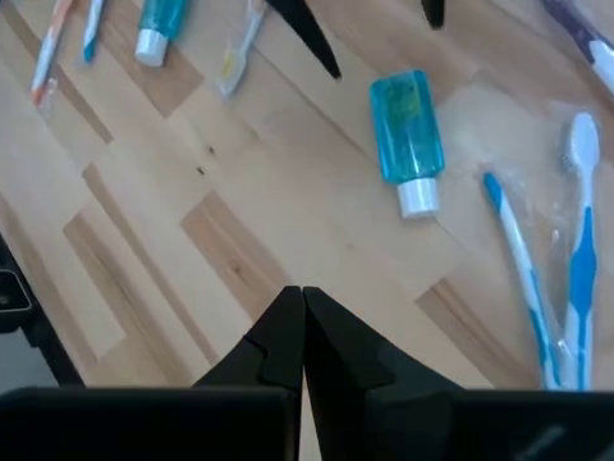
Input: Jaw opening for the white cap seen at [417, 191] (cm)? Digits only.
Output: 2.0
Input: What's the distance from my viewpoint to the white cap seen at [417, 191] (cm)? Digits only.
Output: 24.7
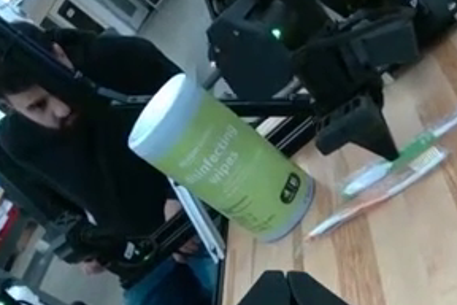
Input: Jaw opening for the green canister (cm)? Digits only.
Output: 10.2
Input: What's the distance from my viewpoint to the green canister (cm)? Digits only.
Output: 56.4
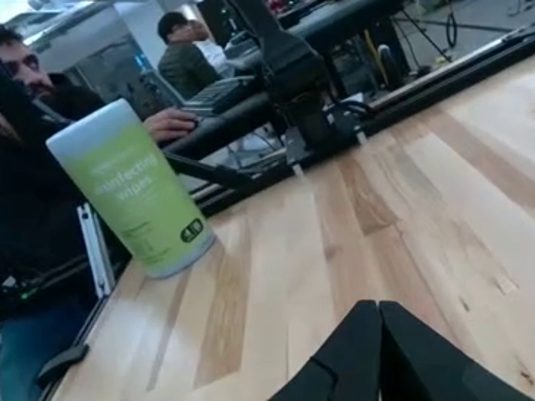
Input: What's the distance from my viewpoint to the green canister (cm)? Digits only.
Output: 55.1
